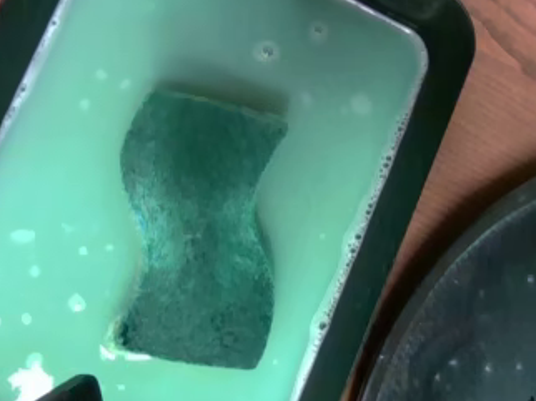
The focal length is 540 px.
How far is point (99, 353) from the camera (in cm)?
24.6
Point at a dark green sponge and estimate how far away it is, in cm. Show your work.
Location: (202, 142)
Endpoints: (187, 361), (206, 100)
Size in the image = √((206 - 187)² + (361 - 100)²) = 262 px
True size ≈ 11.1 cm
Distance = focal length · true size / size in the image = 540 · 11.1 / 262 = 22.9 cm
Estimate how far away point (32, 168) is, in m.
0.238
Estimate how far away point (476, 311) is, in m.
0.295
